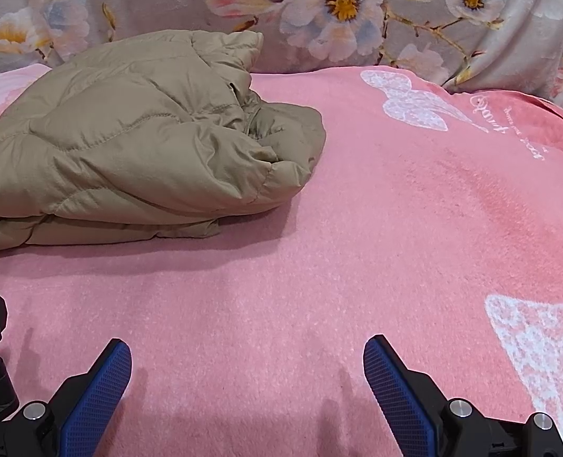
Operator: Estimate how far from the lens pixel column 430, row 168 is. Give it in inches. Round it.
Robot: 13 inches
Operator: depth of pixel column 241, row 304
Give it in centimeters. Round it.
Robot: 17 centimeters
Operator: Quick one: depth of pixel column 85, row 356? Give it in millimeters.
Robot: 135 millimeters
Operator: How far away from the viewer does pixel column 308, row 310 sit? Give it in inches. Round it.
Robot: 7 inches
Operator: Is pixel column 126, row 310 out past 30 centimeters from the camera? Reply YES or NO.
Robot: NO
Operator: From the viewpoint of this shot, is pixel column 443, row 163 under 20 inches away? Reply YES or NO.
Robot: YES
